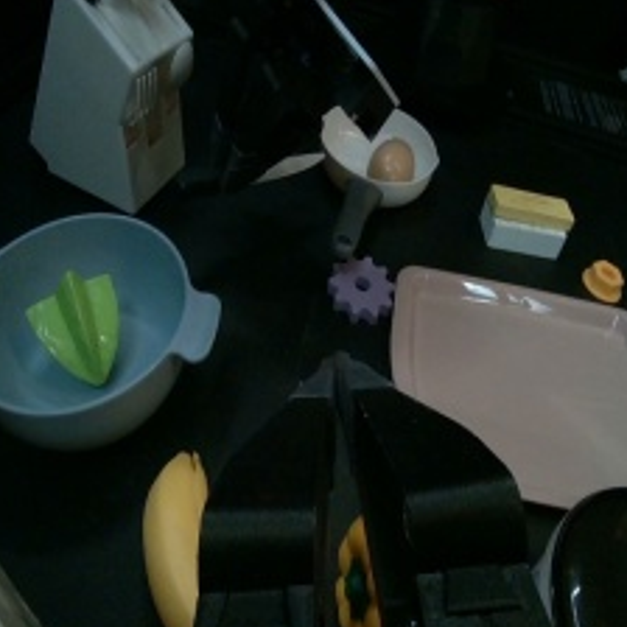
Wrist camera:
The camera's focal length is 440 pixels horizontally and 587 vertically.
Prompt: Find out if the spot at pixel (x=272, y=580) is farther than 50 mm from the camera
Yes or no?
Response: yes

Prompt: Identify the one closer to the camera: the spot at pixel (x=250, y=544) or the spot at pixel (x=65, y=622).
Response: the spot at pixel (x=250, y=544)

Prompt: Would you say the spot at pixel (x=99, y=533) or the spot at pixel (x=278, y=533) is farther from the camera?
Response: the spot at pixel (x=99, y=533)

